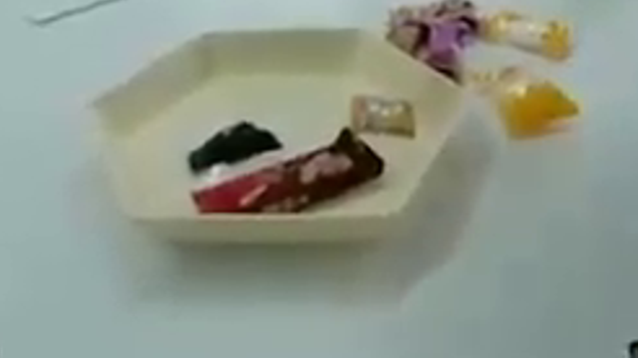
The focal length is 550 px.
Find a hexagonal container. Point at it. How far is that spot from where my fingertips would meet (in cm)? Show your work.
Where the fingertips would meet: at (298, 327), depth ≈ 12.4 cm
Hexagonal container: at (291, 84), depth ≈ 38.0 cm
Ahead = object depth - fingertip depth = 38.0 - 12.4 = 25.6 cm
Right of the fingertips ≈ -0.9 cm
Down from the fingertips ≈ -7.3 cm
Distance = √(ahead² + right² + down²) = √(25.6² + (-0.9)² + (-7.3)²) = 26.6 cm
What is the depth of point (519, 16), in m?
0.46
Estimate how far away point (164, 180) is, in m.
0.29
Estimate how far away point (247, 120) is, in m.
0.34
